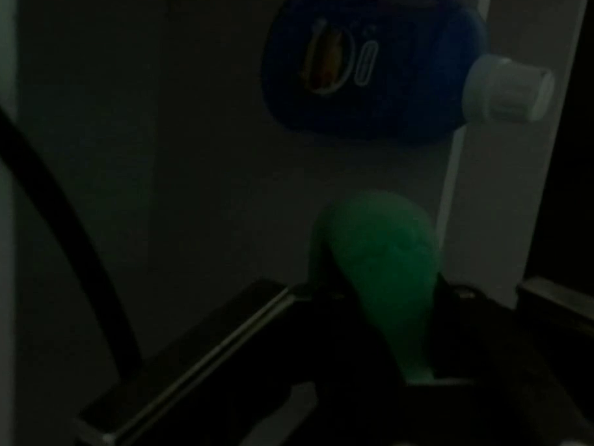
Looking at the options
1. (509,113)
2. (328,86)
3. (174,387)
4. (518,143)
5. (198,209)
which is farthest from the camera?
(198,209)

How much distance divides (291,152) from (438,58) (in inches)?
4.25

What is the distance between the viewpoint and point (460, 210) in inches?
12.07

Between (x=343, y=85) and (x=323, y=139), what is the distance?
0.166 ft

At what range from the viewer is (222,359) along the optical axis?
106 mm

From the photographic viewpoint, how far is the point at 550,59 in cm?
28.2

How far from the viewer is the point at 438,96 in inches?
7.54

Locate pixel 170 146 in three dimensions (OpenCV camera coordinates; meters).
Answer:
(-0.095, -0.057, 0.358)

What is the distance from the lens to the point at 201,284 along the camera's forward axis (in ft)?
1.131

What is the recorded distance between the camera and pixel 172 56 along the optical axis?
0.349 m

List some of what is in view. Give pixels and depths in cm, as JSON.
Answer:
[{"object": "green sponge", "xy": [384, 241], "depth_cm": 14.0}, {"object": "blue bottle", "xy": [376, 73], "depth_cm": 20.1}]

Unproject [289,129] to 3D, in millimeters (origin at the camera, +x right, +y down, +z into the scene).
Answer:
(-4, -48, 248)

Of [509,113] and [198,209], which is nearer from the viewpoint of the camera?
[509,113]

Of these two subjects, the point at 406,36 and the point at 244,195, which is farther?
the point at 244,195

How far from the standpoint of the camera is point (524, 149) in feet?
0.951

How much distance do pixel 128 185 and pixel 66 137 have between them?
0.187ft

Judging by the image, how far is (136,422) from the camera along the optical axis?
0.088m

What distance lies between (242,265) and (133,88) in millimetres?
158
